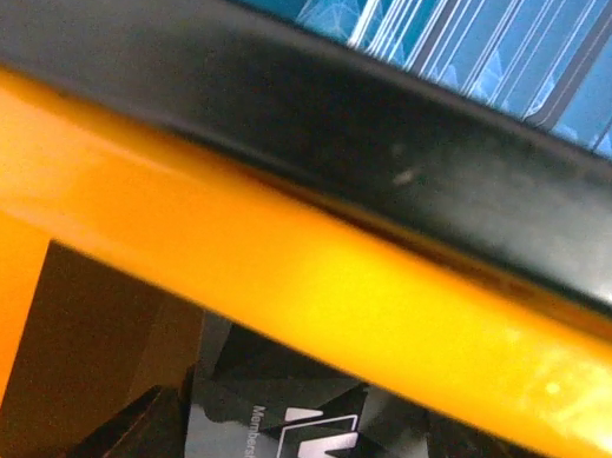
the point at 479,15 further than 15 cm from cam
no
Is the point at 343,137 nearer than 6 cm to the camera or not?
yes
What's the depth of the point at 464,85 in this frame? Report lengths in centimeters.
Approximately 7.8 cm.
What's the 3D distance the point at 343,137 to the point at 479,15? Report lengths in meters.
Close to 0.058 m.
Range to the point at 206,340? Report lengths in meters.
0.087 m from the camera.
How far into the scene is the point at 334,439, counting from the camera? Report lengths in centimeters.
Depth: 9.4 cm.
